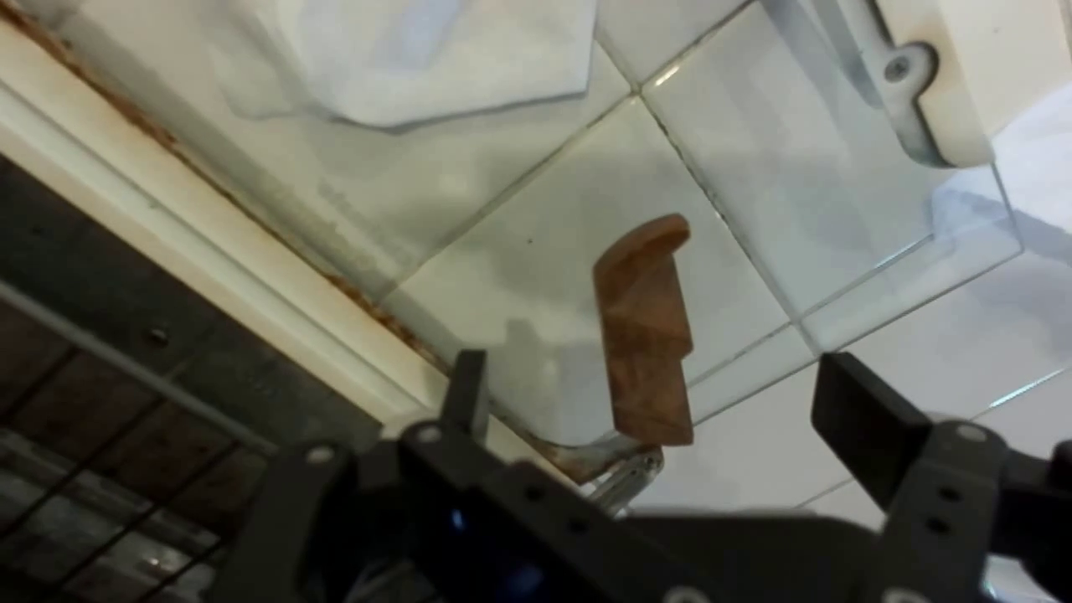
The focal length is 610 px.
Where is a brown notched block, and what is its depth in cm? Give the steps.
Location: (634, 273)
Endpoints: (602, 331), (690, 329)
Size in the image = √((690 - 602)² + (331 - 329)²) = 88 px
Actual size ≈ 2.5 cm
Depth = focal length × actual size / size in the image = 610 × 2.5 / 88 = 17.3 cm
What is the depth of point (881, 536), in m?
0.079
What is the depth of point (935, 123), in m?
0.156
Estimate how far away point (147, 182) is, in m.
0.155
